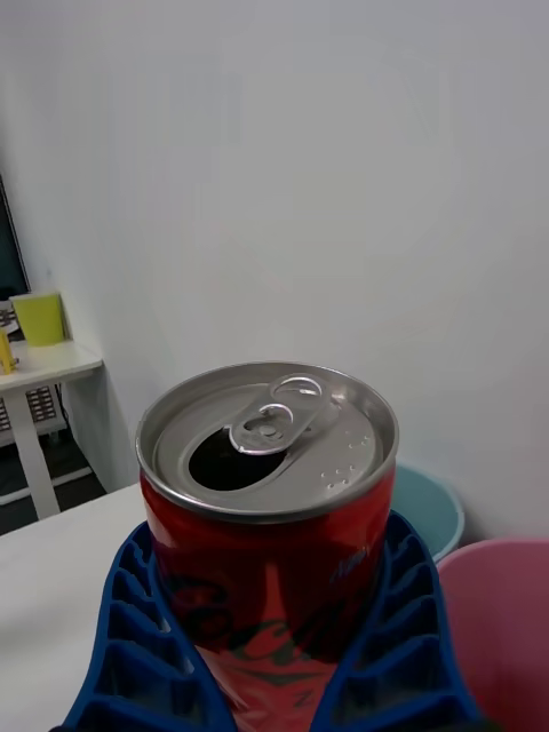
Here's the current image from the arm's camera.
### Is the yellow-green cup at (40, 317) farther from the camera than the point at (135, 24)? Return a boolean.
true

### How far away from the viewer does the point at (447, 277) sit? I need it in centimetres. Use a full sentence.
Along the camera's viewing axis, the point at (447, 277) is 35.2 centimetres out.

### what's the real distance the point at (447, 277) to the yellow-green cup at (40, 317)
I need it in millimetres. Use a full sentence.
distance from the point at (447, 277) to the yellow-green cup at (40, 317) is roughly 1884 millimetres

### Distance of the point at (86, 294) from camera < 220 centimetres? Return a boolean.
true

